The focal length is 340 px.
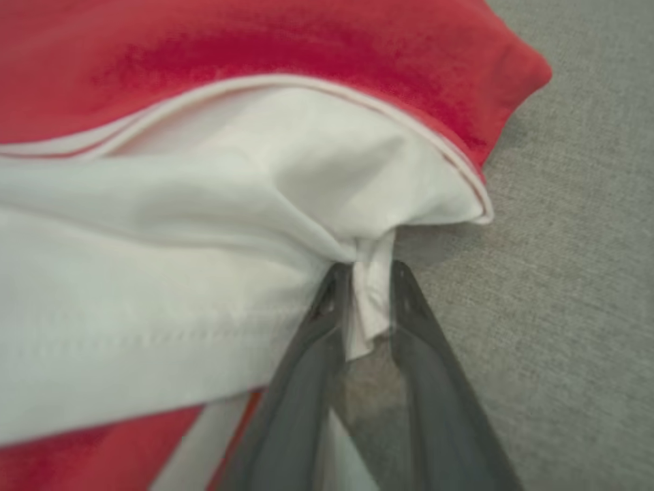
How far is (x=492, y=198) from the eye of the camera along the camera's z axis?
0.334 ft

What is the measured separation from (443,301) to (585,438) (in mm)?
48

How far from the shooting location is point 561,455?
7.6 centimetres

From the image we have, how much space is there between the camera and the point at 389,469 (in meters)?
0.08

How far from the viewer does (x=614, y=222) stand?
0.09 meters

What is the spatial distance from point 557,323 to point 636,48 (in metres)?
0.13

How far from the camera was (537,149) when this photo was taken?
10.6 cm

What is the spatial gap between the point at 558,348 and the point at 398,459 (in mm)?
51

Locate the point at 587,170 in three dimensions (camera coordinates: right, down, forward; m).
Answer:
(0.085, -0.025, 0.101)

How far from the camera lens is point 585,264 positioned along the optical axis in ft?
0.30

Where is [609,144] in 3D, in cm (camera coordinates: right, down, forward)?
(9.6, -3.4, 10.4)

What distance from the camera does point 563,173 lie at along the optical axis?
10.2 cm

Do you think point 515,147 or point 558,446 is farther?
point 515,147

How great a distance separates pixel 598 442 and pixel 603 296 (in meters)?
0.04

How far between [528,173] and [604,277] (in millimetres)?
38

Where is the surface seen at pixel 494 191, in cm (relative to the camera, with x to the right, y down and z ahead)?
(5.4, -1.7, 10.3)

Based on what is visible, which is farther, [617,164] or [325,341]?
[617,164]

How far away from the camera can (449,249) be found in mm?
98

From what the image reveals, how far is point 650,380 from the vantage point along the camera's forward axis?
3.07 inches

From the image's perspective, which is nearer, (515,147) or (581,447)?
(581,447)

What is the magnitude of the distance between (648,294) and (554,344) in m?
0.03
